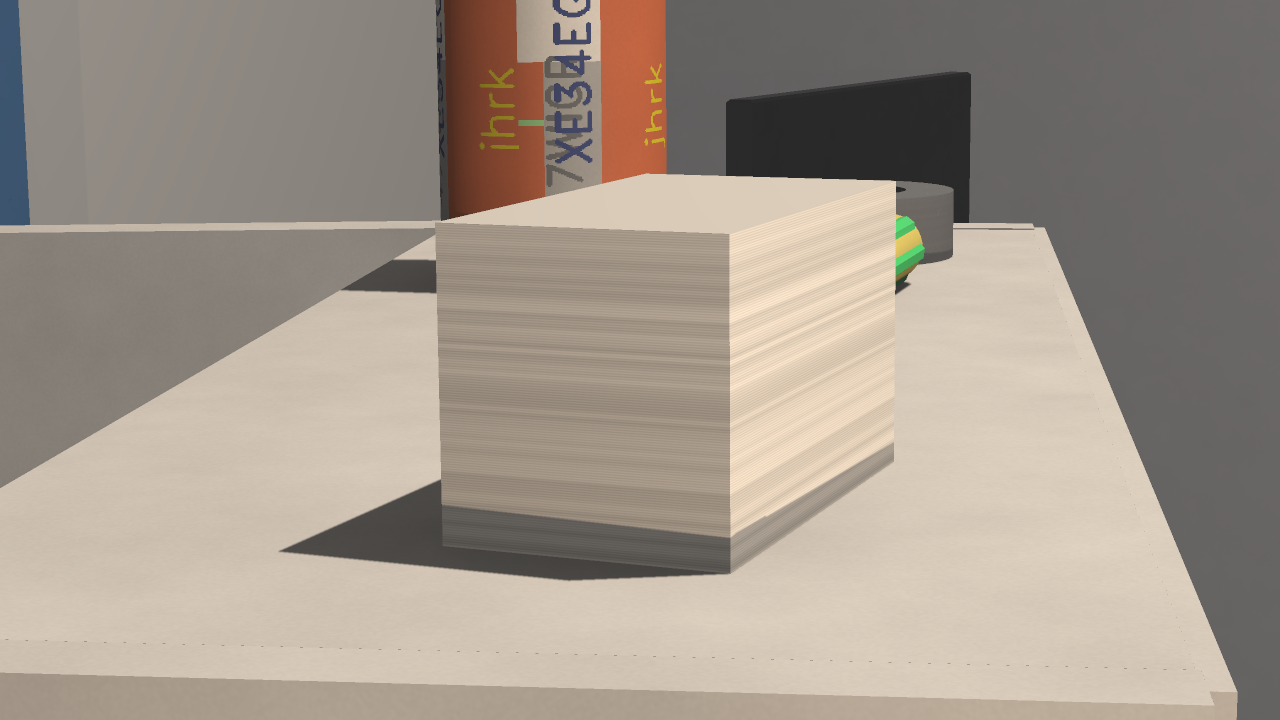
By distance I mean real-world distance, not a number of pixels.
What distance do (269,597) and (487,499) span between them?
0.039m

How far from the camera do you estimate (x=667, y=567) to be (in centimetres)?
34.7

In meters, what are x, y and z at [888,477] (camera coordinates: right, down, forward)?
(0.042, 0.020, 0.405)

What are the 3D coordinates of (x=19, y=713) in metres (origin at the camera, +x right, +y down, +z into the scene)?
(-0.077, 0.044, 0.298)

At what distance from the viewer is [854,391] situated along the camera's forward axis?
393 mm

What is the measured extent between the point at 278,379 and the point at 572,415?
168 millimetres

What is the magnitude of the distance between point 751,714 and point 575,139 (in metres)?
0.344

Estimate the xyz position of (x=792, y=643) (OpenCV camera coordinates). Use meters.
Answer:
(0.020, 0.037, 0.309)

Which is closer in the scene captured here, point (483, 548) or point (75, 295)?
point (483, 548)

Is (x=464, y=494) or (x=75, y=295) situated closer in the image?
(x=464, y=494)

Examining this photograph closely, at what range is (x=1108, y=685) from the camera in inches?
11.34

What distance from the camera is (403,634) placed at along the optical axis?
0.314 meters

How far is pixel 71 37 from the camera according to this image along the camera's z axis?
3.195 meters

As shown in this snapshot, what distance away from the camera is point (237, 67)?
11.390 feet

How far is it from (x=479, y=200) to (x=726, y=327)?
29.3cm

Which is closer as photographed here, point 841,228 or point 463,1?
point 841,228

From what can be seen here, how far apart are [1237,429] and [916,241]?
3018mm

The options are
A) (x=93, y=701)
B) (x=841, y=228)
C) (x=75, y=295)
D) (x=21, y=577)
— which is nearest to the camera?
(x=93, y=701)

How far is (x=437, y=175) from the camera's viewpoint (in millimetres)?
3892

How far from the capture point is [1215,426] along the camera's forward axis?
355.3cm

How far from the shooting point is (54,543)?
1.196ft

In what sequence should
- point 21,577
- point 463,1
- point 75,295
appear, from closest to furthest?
point 21,577 < point 463,1 < point 75,295

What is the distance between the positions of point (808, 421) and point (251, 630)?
99mm
